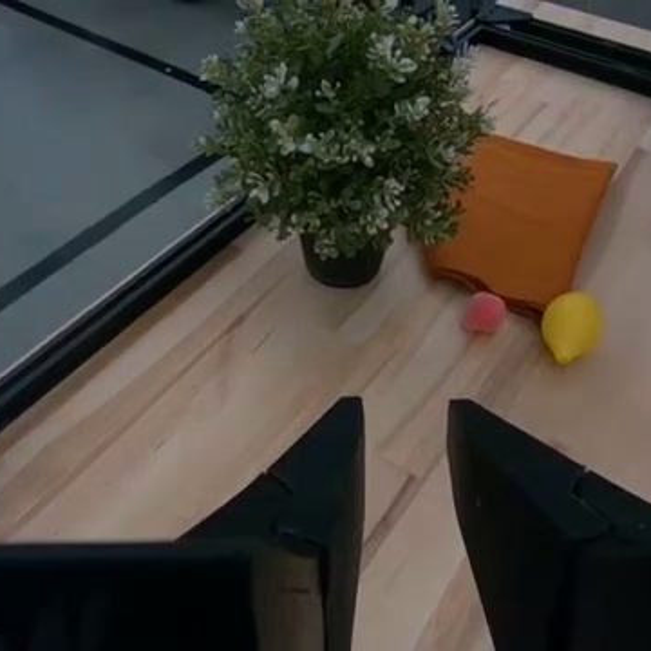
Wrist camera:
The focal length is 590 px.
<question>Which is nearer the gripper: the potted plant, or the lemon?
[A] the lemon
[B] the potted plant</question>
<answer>B</answer>
